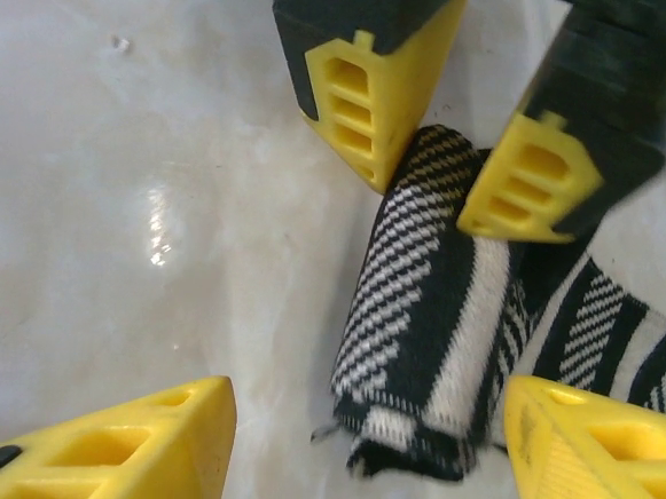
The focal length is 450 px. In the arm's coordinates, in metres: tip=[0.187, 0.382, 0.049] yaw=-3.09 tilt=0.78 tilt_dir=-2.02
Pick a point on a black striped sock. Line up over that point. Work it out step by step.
Black striped sock: at (424, 327)
Going straight down, the gripper lands at: (341, 390)
Offset right in the picture ≈ 0.018 m
Offset up in the picture ≈ 0.014 m
Picture right, in the arm's axes = (cos(yaw), sin(yaw)) = (cos(-3.09), sin(-3.09)) = (-0.999, -0.052)
Picture up, in the arm's axes = (-sin(yaw), cos(yaw)) = (0.052, -0.999)
Move = offset right × picture right + offset up × picture up = 0.018 × (-0.999, -0.052) + 0.014 × (0.052, -0.999) = (-0.017, -0.015) m
Target = tip + move = (0.187, 0.382) + (-0.017, -0.015) = (0.170, 0.367) m
Distance to move = √((-0.017)² + (-0.015)²) = 0.023 m
Already lined up (within 0.02 m)? 0.023 ≥ 0.02, so no
